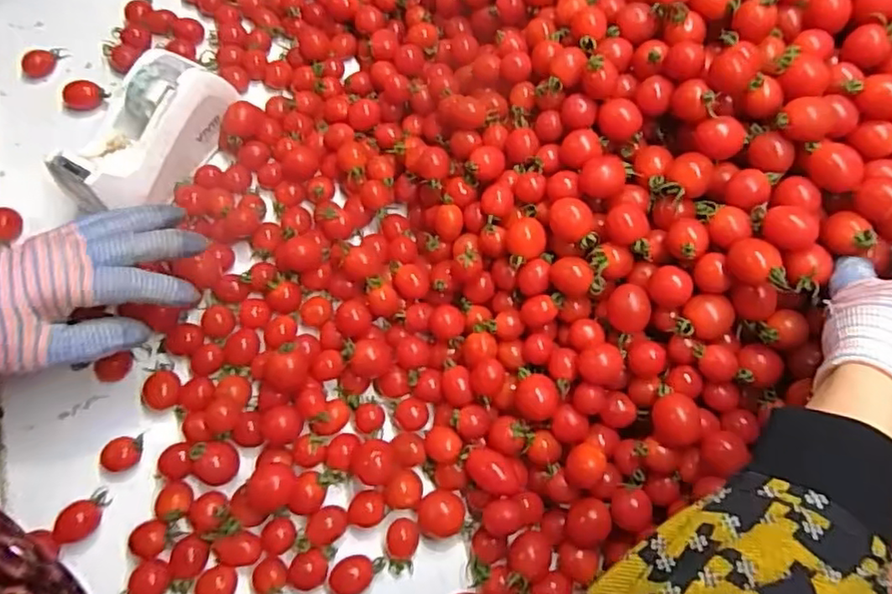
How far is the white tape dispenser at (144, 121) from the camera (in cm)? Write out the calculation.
Endpoints: (209, 70), (82, 212)
Real size ≈ 14.6 cm
Apparent size = √((209 − 82)² + (212 − 70)²) = 191 px
Focal length ≈ 600 px
Depth = focal length × real size / apparent size = 600 × 14.6 / 191 = 45.9 cm
